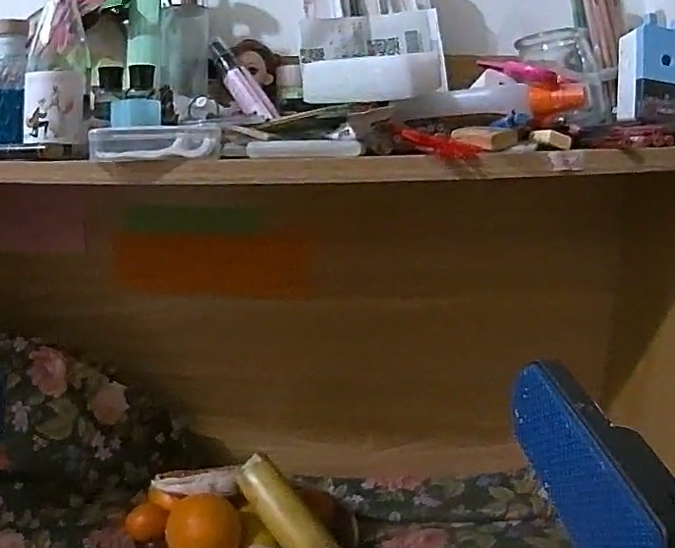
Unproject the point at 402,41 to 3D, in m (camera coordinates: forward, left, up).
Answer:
(0.499, -0.060, 0.198)

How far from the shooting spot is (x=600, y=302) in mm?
582

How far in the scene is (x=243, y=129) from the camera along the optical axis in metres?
0.384

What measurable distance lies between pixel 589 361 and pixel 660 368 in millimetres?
133

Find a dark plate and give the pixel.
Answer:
(347, 533)

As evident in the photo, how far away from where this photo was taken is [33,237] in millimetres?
602

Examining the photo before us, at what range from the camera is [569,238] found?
57.3 centimetres

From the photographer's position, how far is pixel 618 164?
349 mm

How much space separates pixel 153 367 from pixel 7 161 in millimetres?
311

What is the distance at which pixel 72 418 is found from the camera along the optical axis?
1.726ft

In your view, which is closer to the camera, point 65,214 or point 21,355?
point 21,355

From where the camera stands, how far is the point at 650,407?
47.6 centimetres

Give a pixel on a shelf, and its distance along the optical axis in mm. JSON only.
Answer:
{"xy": [243, 169], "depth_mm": 365}

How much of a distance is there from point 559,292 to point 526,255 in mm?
53

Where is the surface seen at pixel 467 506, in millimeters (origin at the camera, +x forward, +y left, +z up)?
(563, -131, -230)

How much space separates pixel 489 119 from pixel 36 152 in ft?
1.031

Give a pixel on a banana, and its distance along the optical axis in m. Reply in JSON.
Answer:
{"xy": [288, 510], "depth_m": 0.465}

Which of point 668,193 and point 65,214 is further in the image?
point 65,214

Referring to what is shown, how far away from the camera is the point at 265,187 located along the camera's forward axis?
22.86 inches
